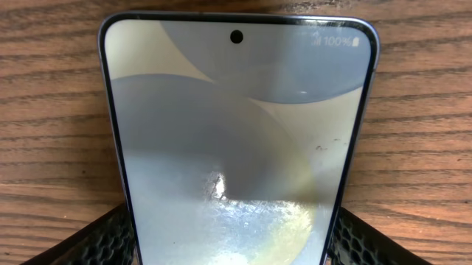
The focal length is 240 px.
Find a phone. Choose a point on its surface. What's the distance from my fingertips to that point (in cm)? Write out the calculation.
Where the fingertips would meet: at (234, 217), depth ≈ 9.5 cm
Phone: at (238, 88), depth ≈ 7.3 cm
Ahead = object depth - fingertip depth = 7.3 - 9.5 = -2.2 cm
Right of the fingertips ≈ 0.2 cm
Down from the fingertips ≈ -4.7 cm
Total distance = √(ahead² + right² + down²) = √((-2.2)² + 0.2² + (-4.7)²) = 5.2 cm
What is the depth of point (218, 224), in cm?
9.5
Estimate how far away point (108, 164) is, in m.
0.09
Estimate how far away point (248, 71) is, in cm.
7.1
